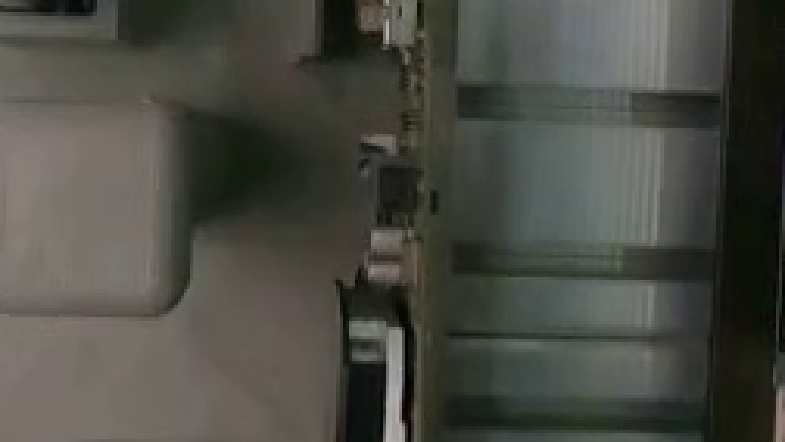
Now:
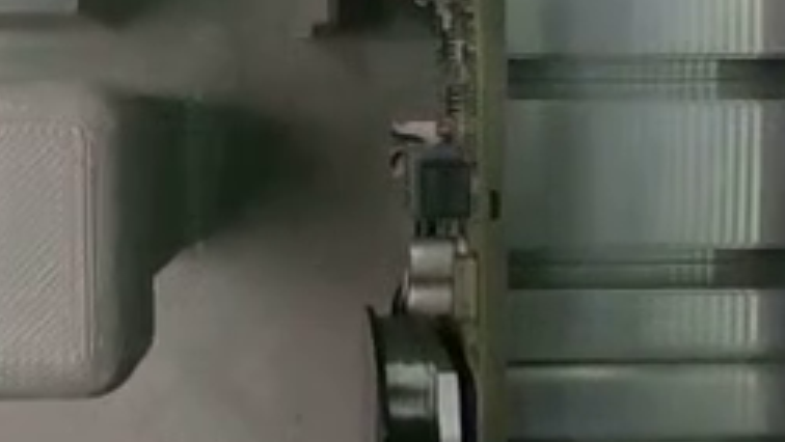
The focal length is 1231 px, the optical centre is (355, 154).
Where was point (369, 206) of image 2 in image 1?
[339, 199]
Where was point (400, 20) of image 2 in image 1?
[370, 52]
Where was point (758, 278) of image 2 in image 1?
[655, 272]
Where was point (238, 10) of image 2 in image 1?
[240, 38]
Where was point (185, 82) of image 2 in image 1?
[194, 94]
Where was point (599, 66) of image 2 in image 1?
[533, 94]
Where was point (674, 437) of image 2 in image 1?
[583, 399]
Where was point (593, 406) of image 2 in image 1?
[517, 371]
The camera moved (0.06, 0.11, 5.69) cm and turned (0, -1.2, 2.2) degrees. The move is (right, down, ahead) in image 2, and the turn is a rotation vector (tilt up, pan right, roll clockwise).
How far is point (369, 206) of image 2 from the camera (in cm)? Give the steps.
Same point in image 1: (339, 199)
Lens distortion: small
With the camera's turn undone = (339, 199) rotated by (0, 1.2, -2.2) degrees = (367, 199)
Parallax in y = 199 − 206 = -7 px, too small to triangulate
Depth by eye ≈ 25.0 cm
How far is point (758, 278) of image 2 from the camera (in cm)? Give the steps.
Same point in image 1: (655, 272)
Lens distortion: small
With the camera's turn undone = (655, 272) rotated by (0, 1.2, -2.2) degrees = (687, 260)
Parallax in x = 687 − 758 = -71 px
Pixels from centre = 687 − 355 = 332 px
Depth = (focal length × move right − pixels from centre × move ahead) ÷ parallax = (1231 × 0.06 − 332 × 5.69) ÷ (-71) = (73.86 − 1889.08) ÷ (-71) = -1815.22 ÷ (-71) = 25.6 cm
